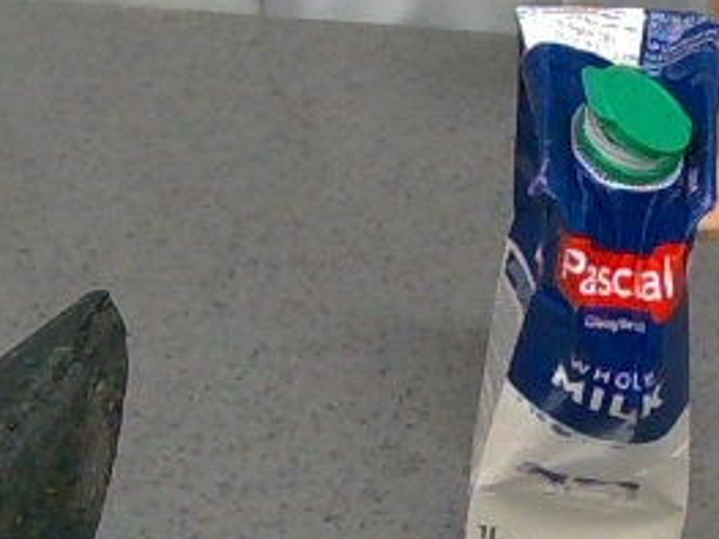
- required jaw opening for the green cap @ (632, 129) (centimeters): 3.1
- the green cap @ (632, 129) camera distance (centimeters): 28.8
